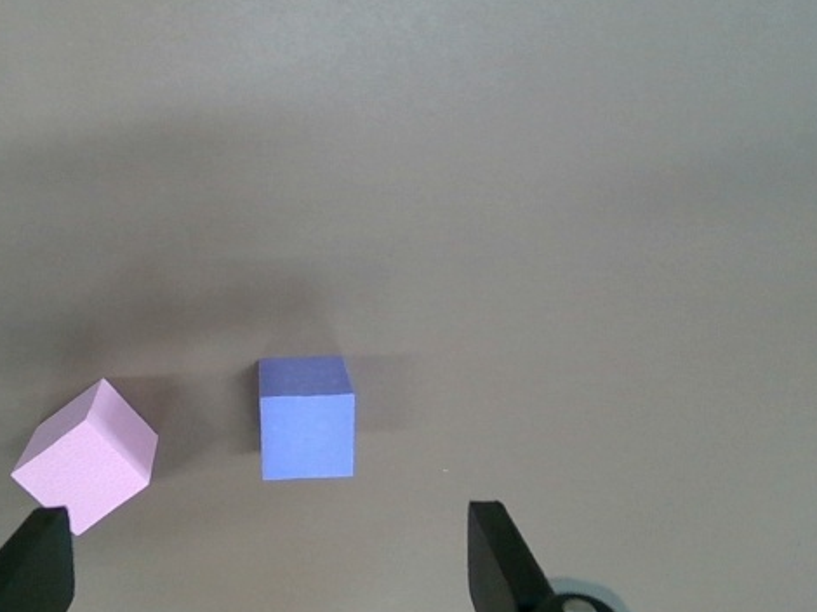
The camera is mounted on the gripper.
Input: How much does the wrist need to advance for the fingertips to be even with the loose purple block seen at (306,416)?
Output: Around 25.5 centimetres.
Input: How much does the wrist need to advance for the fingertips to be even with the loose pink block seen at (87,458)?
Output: Around 24.3 centimetres.
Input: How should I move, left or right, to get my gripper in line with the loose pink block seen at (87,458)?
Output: Left.
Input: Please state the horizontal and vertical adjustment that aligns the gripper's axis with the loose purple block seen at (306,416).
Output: 0.8 centimetres right; 6.2 centimetres down.
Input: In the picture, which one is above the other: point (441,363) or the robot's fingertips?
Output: Point (441,363).
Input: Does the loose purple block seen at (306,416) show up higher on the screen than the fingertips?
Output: Yes.
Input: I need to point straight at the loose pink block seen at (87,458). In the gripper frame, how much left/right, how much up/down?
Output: 12.7 centimetres left; 8.5 centimetres down.
